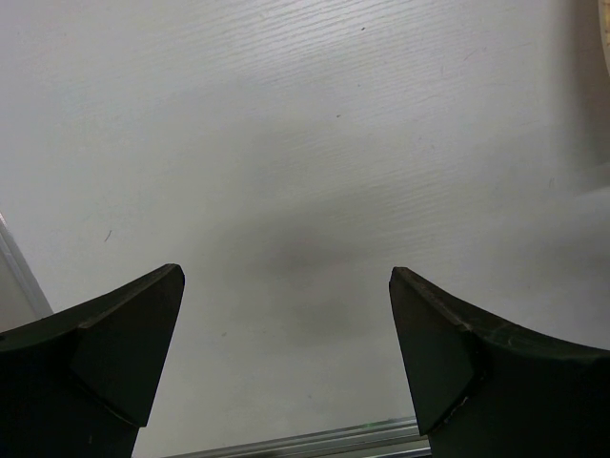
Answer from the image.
is the gripper right of the aluminium rail at (305, 441)
Reply YES or NO.
Answer: NO
